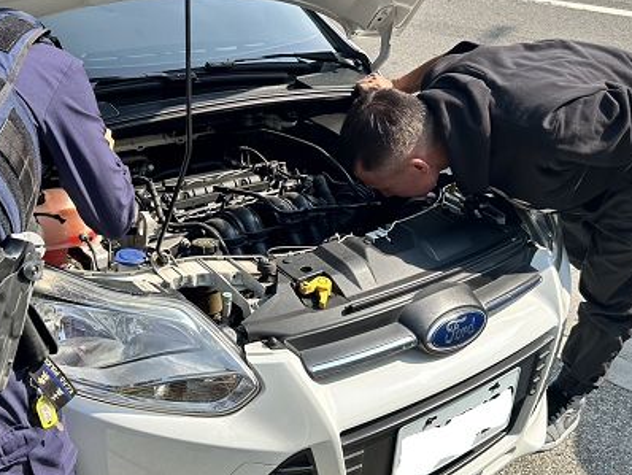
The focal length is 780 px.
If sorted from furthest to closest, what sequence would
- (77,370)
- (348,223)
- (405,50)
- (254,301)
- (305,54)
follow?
(405,50) → (305,54) → (348,223) → (254,301) → (77,370)

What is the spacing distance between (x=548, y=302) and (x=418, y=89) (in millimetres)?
740

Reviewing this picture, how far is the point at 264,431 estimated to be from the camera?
5.04 ft

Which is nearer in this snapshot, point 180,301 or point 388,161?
point 180,301

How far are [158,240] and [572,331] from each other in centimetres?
144

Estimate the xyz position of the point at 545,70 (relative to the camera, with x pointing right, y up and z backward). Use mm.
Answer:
(601, 439, -2079)

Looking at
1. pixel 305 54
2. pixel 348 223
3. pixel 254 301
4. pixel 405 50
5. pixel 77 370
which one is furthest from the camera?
pixel 405 50

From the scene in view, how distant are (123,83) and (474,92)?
1109 mm

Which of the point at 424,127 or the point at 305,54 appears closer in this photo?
the point at 424,127

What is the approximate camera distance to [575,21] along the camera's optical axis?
784cm

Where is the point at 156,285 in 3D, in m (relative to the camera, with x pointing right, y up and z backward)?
(-0.36, -0.11, -1.72)

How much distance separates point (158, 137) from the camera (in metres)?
2.42

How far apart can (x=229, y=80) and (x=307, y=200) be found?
1.72ft

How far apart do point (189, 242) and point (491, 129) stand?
2.70 feet

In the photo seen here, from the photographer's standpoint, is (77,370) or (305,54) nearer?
(77,370)

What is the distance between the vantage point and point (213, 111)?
7.88 ft

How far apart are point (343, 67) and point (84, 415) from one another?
1.73m

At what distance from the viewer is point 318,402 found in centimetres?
157

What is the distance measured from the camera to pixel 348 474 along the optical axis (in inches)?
65.7

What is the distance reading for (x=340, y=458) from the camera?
63.2 inches

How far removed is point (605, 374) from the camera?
2.64 metres

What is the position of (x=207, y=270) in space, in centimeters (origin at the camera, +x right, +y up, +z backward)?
(-26, -8, -184)

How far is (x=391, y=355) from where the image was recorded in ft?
5.62
